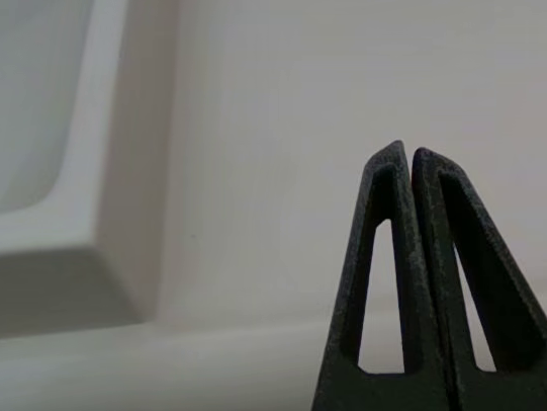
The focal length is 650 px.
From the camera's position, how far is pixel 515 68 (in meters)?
0.308

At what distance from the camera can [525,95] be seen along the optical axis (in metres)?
0.297

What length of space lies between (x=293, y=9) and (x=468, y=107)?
11.5 cm

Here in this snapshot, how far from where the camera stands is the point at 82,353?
0.825 feet

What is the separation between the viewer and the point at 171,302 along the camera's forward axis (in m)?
0.262

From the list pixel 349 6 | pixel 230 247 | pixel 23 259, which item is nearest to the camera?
pixel 23 259

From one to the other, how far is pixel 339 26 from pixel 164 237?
147 millimetres

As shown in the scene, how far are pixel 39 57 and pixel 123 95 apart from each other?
6.53 inches

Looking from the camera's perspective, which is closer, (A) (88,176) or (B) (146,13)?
(A) (88,176)

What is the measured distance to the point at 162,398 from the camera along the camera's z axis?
0.245 meters

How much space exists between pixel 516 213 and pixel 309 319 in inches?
3.83

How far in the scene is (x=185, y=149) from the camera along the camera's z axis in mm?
308

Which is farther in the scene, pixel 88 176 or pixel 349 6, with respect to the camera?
pixel 349 6

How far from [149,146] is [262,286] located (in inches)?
3.07

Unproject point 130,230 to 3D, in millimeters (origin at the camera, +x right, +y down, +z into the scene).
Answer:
(-52, 9, 250)

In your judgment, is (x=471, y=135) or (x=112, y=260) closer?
(x=112, y=260)

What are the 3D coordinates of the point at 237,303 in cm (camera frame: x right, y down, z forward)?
(-1.3, 3.8, 25.7)

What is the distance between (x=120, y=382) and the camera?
247 mm

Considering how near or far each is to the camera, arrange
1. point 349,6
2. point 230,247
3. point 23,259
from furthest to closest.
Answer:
point 349,6
point 230,247
point 23,259

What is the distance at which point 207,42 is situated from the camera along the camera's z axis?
0.348 metres

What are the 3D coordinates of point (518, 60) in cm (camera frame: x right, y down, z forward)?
(12.2, -7.3, 31.2)

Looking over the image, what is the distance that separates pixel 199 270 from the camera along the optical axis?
26.8 cm

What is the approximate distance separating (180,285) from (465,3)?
0.694ft
